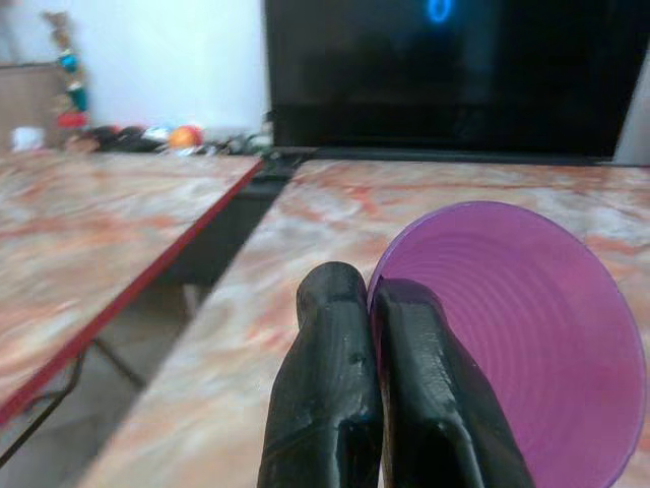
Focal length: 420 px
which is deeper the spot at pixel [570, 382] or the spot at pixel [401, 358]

The spot at pixel [570, 382].

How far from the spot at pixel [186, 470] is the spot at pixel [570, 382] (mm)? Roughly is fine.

240 millimeters.

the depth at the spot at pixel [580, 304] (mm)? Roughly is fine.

116 millimeters.

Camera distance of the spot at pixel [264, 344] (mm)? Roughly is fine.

368 millimeters.

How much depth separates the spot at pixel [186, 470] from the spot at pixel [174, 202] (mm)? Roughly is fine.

439 millimeters.

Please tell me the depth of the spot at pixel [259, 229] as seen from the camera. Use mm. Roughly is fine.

591 millimeters.

